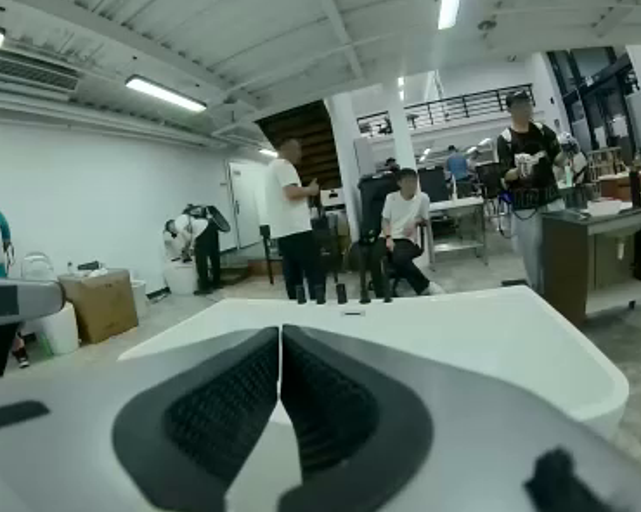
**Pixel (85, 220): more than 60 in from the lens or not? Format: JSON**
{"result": true}

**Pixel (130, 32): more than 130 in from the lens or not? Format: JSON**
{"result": false}

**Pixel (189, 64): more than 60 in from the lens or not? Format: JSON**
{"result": true}

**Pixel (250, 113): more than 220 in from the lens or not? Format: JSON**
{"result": false}

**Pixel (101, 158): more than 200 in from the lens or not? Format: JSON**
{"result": false}

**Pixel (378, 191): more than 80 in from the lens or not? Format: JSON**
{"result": true}

